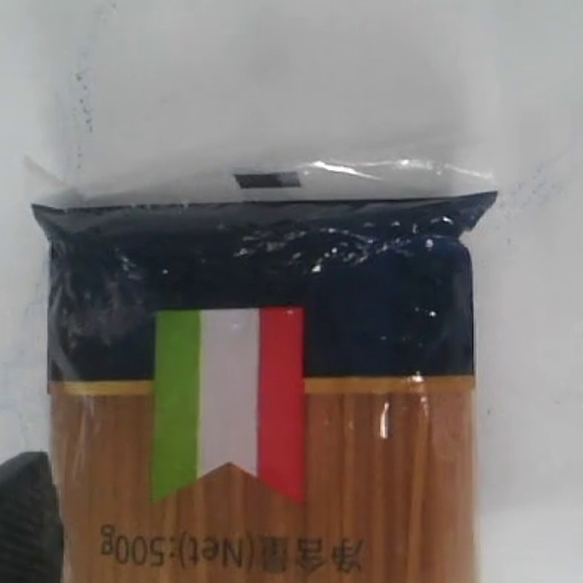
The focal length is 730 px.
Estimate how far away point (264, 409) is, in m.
0.14
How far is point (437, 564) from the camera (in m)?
0.14
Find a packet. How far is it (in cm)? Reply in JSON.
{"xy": [261, 432], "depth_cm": 13.7}
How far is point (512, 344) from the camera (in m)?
0.16
